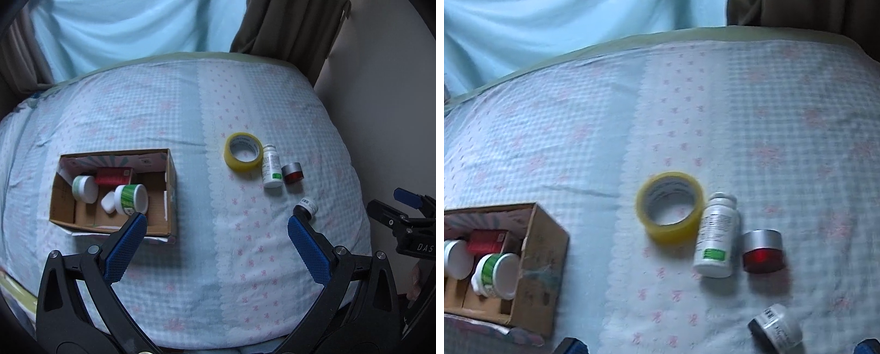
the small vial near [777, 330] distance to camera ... 10.8 inches
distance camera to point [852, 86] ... 20.2 inches
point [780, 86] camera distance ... 21.3 inches
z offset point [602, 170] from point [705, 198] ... 3.2 inches
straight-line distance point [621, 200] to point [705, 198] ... 5.2 inches
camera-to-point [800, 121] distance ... 19.0 inches
